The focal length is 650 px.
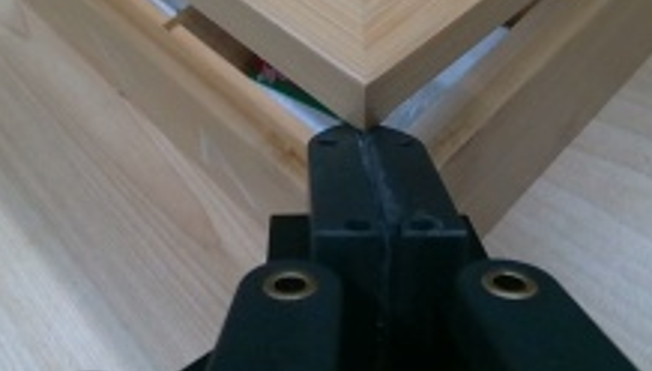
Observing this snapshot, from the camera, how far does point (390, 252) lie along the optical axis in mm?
76

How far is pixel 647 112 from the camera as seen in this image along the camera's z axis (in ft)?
0.723

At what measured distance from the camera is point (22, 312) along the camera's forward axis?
216 millimetres

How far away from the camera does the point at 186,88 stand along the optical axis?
0.159m

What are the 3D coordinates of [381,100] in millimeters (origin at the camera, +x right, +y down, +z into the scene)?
(8, -12, 90)

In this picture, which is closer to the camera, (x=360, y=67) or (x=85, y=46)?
(x=360, y=67)

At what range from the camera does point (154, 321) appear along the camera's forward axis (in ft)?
0.683

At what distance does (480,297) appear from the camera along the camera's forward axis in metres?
0.068

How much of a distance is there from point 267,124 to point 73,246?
11.3 centimetres

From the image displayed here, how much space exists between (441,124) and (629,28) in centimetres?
8.5

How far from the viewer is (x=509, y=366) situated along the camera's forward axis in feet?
0.193

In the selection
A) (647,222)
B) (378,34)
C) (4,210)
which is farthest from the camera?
(4,210)

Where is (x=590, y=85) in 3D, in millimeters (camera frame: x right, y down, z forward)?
(77, -30, 190)

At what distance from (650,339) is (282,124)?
12.2 cm

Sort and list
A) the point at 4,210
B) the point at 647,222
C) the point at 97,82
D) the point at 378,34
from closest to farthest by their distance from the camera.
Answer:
the point at 378,34 < the point at 647,222 < the point at 4,210 < the point at 97,82

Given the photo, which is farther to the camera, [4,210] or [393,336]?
[4,210]

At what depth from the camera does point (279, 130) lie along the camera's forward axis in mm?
144

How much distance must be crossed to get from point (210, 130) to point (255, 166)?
0.067 feet

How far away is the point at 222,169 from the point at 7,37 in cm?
14.9

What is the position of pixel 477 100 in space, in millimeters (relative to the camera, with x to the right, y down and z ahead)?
(33, -19, 142)

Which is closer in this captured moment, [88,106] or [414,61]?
[414,61]

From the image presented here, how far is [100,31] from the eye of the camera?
0.194 meters
